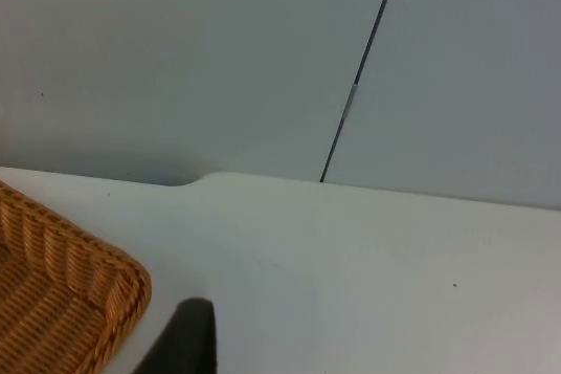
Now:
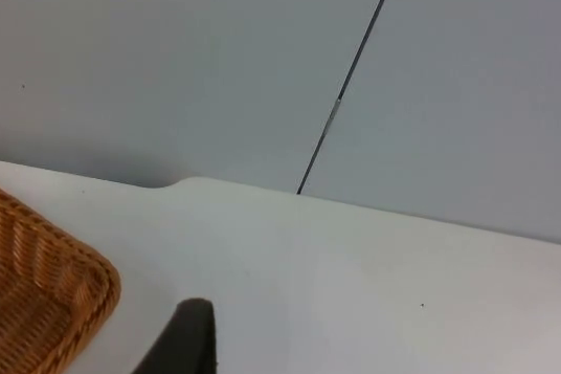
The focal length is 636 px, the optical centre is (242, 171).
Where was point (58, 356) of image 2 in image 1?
[94, 358]
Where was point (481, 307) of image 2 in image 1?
[514, 284]
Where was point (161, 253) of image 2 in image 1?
[189, 249]
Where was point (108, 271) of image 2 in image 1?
[138, 272]
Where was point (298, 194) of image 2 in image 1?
[321, 182]
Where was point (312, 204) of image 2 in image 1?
[335, 192]
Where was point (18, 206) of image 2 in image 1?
[46, 213]
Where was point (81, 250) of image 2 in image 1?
[110, 253]
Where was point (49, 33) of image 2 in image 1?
[64, 40]
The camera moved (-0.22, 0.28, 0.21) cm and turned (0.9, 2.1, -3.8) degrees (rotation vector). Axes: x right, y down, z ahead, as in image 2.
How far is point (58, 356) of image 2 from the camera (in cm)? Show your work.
In image 1: (94, 358)
Lens distortion: small
Corrected for the turn = (94, 358) rotated by (-0.9, -2.1, 3.8) degrees = (56, 360)
Parallax in y = 360 - 356 = 4 px, too small to triangulate
Estimated depth ≈ 45.9 cm
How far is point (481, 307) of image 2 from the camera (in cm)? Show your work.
In image 1: (514, 284)
Lens distortion: small
Corrected for the turn = (514, 284) rotated by (-0.9, -2.1, 3.8) degrees = (479, 309)
Parallax in x = 479 - 481 = -2 px, too small to triangulate
Estimated depth ≈ 64.7 cm
